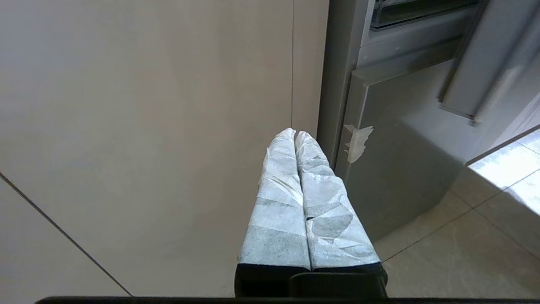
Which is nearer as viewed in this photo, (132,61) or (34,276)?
(132,61)

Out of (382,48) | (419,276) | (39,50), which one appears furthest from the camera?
(419,276)

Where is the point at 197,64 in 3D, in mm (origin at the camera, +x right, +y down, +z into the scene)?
(-107, -134, 406)

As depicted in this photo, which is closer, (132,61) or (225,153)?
(132,61)

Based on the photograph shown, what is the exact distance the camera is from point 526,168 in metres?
1.405

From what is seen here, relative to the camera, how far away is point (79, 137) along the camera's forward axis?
392 millimetres

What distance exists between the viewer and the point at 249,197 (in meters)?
0.652

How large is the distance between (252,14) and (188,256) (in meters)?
0.558

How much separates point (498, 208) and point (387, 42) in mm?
1255

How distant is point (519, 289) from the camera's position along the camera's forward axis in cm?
108.1

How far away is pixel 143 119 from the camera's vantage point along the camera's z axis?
421 millimetres

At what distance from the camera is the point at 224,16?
373 millimetres

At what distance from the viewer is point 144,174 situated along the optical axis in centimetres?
48.3

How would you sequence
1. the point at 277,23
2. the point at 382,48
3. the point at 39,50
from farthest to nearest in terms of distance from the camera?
1. the point at 382,48
2. the point at 277,23
3. the point at 39,50

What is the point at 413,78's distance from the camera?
0.542 meters

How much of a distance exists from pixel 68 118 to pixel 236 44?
255 millimetres

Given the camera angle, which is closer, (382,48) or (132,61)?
(132,61)

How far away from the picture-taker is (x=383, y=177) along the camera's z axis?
780 mm

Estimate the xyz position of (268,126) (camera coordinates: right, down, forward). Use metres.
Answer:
(-0.003, -0.057, 0.549)

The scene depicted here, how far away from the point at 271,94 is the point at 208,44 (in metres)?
0.151

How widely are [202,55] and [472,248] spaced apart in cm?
138.0

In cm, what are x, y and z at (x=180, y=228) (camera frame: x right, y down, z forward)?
(-19.6, 16.0, 60.1)

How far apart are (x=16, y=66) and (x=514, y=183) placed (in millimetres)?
1831
